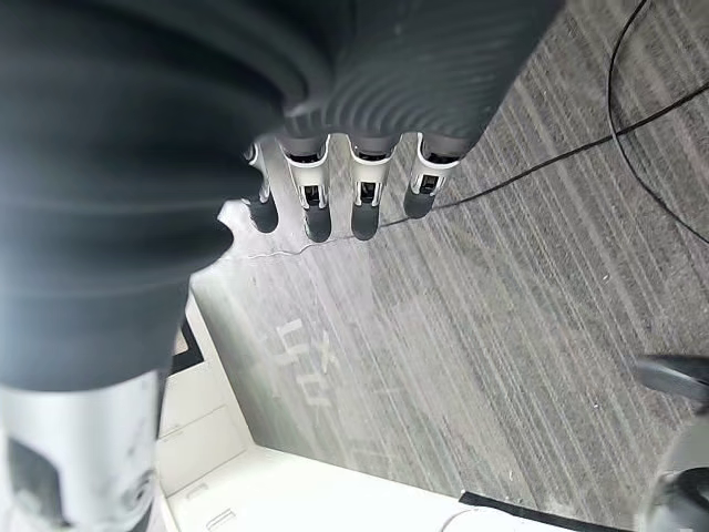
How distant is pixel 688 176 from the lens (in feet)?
1.609

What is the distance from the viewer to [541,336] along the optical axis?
0.731m

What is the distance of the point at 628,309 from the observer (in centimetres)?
59.9

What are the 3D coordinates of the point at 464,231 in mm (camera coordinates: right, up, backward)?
(289, 126, -793)

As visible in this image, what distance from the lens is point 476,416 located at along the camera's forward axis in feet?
3.033

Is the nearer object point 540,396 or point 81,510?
point 81,510

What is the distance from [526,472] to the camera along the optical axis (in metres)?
0.854

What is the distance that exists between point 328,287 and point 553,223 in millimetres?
797

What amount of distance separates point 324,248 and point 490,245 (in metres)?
0.629

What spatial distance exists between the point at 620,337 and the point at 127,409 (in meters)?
0.778

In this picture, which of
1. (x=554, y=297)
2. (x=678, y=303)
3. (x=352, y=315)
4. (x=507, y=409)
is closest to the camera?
(x=678, y=303)

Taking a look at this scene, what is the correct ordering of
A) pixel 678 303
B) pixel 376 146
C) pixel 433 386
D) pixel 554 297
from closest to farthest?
pixel 376 146, pixel 678 303, pixel 554 297, pixel 433 386

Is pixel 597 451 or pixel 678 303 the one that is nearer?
pixel 678 303

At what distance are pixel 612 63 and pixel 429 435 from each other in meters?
0.993

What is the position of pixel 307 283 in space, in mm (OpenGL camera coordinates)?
(-123, 12, -1421)

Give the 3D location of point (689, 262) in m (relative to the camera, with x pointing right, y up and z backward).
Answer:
(0.529, 0.038, -0.520)

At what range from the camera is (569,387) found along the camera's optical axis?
0.715 meters

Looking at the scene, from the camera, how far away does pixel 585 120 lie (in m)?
0.567

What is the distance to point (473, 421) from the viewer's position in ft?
3.074

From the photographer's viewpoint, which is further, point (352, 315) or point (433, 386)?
point (352, 315)

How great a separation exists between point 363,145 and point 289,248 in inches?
53.66

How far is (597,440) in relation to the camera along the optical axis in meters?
0.702

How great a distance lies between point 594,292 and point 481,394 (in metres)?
0.381
